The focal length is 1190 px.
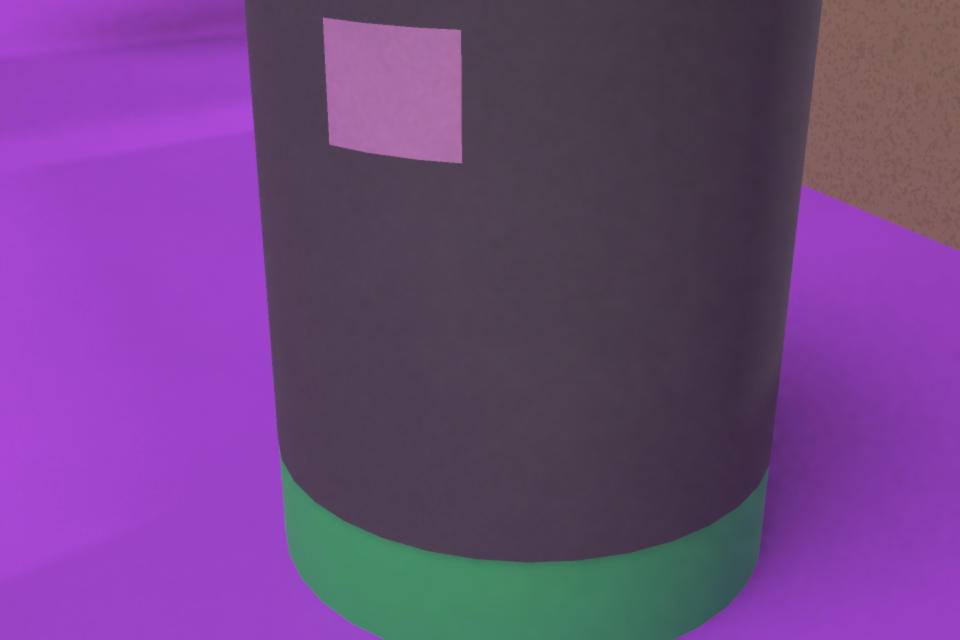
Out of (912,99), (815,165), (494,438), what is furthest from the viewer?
(815,165)

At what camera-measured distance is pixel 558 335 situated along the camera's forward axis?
0.406ft

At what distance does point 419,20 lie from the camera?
0.113m

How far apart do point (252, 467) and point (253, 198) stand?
13.8cm

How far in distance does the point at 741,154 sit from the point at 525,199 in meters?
0.024

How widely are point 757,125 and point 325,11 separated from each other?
0.046 metres

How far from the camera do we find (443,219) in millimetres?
120

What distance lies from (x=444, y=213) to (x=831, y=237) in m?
0.183

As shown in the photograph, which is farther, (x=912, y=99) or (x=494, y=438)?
(x=912, y=99)

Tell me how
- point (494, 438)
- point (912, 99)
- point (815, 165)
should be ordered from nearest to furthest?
point (494, 438) → point (912, 99) → point (815, 165)

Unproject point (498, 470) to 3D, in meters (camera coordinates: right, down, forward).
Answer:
(0.002, 0.017, 0.130)

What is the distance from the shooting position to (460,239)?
0.120 metres

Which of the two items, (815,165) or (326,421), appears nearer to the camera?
(326,421)

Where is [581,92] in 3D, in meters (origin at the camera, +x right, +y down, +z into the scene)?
(0.010, -0.022, 0.114)

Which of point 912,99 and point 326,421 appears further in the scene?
point 912,99

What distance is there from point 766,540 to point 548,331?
0.061 m

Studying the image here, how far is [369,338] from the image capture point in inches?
5.09

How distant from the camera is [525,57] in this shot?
0.112 meters

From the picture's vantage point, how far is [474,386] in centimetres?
12.7

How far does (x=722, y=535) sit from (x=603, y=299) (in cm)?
4.0

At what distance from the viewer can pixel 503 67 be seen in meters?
0.113

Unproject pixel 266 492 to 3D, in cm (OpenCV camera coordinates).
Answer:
(-3.2, 2.6, 17.7)

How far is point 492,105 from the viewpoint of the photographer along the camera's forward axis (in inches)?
4.50
